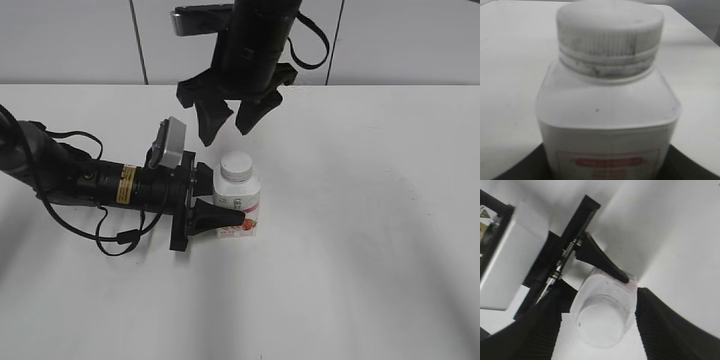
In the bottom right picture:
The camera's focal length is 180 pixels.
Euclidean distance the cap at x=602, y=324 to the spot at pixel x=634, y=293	48 millimeters
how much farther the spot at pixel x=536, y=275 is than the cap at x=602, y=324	23 millimeters
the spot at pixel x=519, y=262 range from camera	111 millimeters
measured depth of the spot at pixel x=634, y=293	175 millimeters
